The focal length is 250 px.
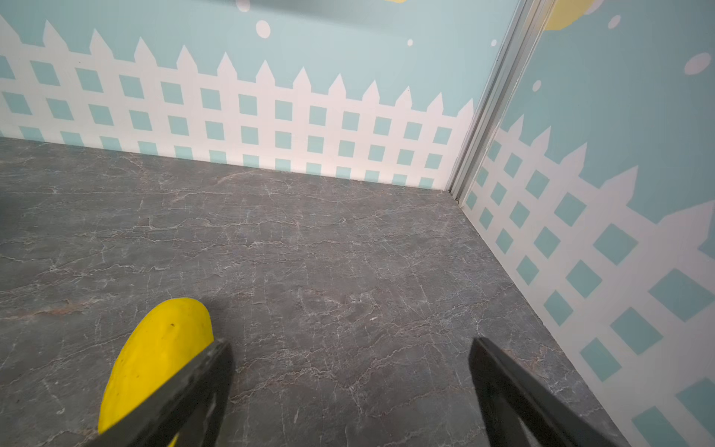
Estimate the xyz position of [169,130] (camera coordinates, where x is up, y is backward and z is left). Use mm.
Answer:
(138, -446, 323)

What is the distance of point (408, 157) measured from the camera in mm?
504

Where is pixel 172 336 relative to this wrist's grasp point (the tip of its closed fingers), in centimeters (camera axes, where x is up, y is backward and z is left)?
(-2.1, -6.0, 10.9)

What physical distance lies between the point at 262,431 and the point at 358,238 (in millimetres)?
213

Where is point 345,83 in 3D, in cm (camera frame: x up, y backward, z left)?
(20.7, -42.7, 1.0)

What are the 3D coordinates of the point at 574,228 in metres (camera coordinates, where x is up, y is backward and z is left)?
(-0.018, -0.301, -0.269)

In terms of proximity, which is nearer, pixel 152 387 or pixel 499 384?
pixel 499 384

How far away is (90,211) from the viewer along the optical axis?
0.296 meters

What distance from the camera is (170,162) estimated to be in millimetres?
410

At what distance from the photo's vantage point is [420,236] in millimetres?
366

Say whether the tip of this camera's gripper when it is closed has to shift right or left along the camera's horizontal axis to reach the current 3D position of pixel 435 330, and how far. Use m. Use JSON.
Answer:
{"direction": "right", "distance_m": 0.085}

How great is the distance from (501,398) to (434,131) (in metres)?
0.467

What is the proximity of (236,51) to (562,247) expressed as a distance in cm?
53.1

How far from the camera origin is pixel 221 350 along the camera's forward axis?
0.087 m

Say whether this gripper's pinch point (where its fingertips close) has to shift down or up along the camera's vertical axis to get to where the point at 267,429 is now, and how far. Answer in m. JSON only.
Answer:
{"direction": "down", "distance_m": 0.085}

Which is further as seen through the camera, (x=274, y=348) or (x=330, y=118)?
(x=330, y=118)

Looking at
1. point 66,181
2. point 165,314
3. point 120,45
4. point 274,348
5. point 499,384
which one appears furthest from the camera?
point 120,45

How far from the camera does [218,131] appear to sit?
0.453m

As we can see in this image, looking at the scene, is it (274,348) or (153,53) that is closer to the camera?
(274,348)

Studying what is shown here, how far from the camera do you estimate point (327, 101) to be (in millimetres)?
441

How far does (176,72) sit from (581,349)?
0.659 meters

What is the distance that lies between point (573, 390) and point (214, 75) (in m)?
0.583

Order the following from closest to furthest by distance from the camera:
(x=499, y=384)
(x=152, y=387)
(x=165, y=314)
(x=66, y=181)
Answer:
(x=499, y=384) → (x=152, y=387) → (x=165, y=314) → (x=66, y=181)

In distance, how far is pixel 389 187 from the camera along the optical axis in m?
0.471

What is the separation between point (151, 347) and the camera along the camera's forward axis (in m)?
0.147

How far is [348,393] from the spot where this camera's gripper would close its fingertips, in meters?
0.126

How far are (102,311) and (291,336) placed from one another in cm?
15.9
